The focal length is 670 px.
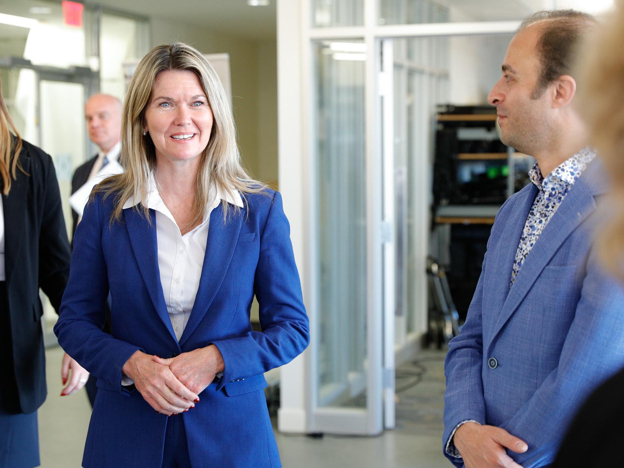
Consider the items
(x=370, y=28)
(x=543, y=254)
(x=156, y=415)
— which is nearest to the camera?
(x=543, y=254)

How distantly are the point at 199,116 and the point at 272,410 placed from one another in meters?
3.50

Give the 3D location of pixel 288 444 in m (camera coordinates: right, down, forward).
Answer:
(-0.15, 1.35, 4.31)

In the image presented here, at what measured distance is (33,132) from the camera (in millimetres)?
7548

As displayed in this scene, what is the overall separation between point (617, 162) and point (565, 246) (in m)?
0.80

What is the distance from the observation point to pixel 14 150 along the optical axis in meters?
2.31

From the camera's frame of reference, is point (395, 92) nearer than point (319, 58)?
No

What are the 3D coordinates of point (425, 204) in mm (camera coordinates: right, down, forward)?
(1272, -327, 7511)

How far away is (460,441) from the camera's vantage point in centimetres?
141

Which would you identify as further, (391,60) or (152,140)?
(391,60)

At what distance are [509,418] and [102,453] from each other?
3.09 feet

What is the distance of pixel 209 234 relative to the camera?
5.42ft

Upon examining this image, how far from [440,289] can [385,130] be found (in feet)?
10.3

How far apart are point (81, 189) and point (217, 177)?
78.1 inches

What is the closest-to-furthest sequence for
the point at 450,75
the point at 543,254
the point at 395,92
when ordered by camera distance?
the point at 543,254
the point at 395,92
the point at 450,75

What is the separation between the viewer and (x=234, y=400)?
5.32 feet

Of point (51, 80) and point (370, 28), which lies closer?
point (370, 28)

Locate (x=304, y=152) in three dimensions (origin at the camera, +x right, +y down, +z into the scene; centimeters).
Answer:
(-5, -52, 433)

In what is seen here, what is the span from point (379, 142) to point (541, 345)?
3106 millimetres

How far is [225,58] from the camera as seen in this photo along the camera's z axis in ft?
14.0

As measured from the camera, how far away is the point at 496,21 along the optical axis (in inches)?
155

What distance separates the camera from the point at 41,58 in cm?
759

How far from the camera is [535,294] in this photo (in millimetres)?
1319
